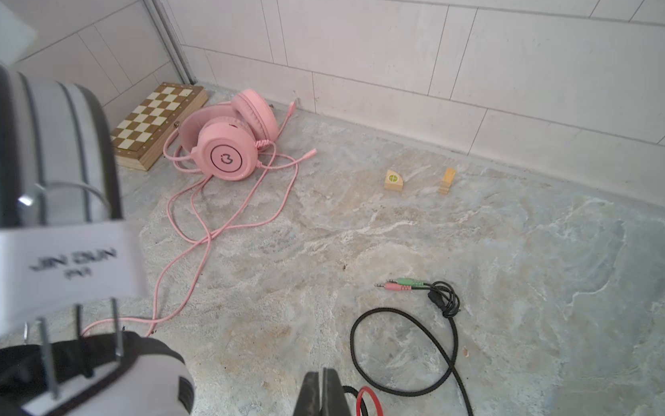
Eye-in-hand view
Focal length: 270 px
**If I'm looking through this camera, how far away is the spot at [241, 217]?
a: 269.7 cm
b: 148.8 cm
c: 82.1 cm
d: 45.3 cm**
d

**distance from camera to the spot at [104, 261]?
a: 15.7 cm
b: 10.0 cm**
b

**Please report the distance between the lens and the spot at [600, 158].
a: 111.5 cm
b: 43.7 cm
c: 178.2 cm
d: 69.8 cm**
b

**Which is the closer of the two, the spot at [89, 28] or the spot at [632, 373]?
a: the spot at [632, 373]
b: the spot at [89, 28]**
a

**How far from the camera would you say the spot at [430, 88] is?
a: 48.9 cm
b: 31.9 cm**
a

**Range to the spot at [209, 225]?
a: 31.0 cm
b: 92.1 cm
c: 64.1 cm
d: 44.6 cm**
d

